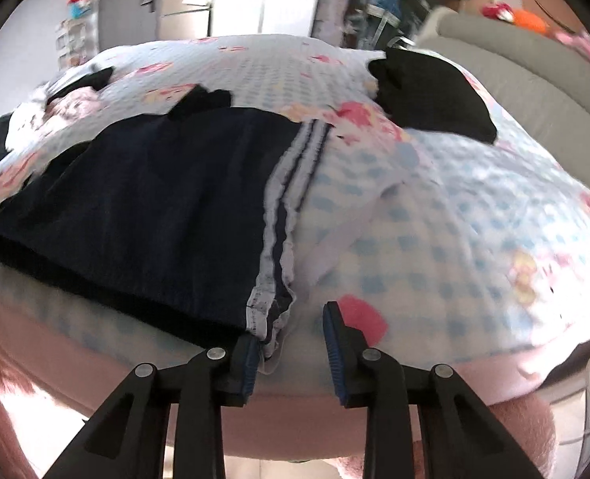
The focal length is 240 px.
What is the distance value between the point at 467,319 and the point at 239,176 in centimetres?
20.3

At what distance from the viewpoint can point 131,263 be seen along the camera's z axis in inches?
4.72

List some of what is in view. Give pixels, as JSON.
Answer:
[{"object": "white triple-stripe side band", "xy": [290, 182]}]

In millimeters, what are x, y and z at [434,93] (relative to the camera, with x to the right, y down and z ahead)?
(249, -263, 323)

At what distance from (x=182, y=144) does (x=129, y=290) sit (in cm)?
14.2

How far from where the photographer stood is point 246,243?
0.484 ft

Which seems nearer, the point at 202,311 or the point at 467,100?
the point at 202,311

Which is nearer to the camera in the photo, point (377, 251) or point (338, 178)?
point (377, 251)

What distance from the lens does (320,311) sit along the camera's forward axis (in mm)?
140

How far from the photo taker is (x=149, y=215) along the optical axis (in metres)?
0.142

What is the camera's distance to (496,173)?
9.17 inches

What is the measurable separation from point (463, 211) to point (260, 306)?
0.228 meters

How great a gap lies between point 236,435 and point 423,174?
0.300m

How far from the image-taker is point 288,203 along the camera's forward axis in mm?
179

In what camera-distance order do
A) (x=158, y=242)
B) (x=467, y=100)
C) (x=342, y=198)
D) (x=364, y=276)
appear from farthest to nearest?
(x=467, y=100) > (x=342, y=198) > (x=364, y=276) > (x=158, y=242)

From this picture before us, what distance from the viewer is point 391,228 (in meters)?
0.177

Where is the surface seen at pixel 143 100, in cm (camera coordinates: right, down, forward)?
(-34.1, -31.8, 40.4)

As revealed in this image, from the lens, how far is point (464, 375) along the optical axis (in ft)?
0.367
